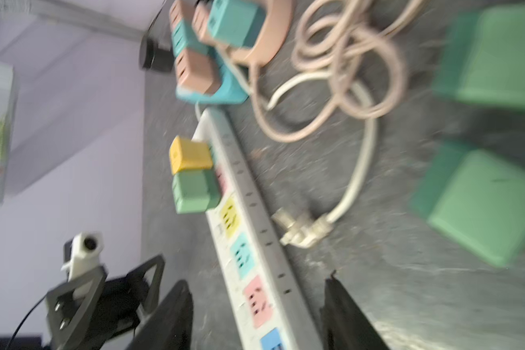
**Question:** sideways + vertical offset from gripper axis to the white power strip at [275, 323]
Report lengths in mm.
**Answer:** Move the gripper 18 mm to the right and 138 mm down.

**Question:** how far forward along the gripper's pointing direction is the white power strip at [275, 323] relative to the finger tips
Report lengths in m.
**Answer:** Roughly 0.079 m ahead of the tips.

